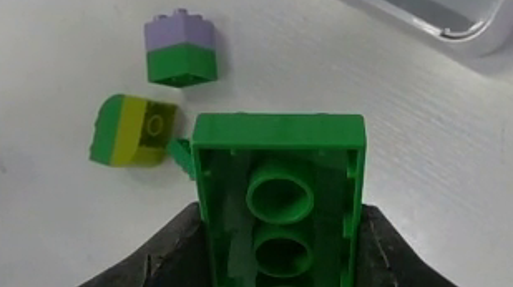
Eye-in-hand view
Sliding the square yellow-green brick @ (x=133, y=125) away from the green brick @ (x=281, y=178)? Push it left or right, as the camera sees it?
left
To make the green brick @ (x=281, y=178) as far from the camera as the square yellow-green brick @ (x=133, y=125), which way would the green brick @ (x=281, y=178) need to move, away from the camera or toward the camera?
away from the camera
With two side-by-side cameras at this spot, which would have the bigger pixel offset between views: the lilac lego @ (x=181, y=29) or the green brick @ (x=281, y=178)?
the green brick
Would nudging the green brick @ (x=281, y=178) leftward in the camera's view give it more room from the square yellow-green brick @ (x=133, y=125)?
no
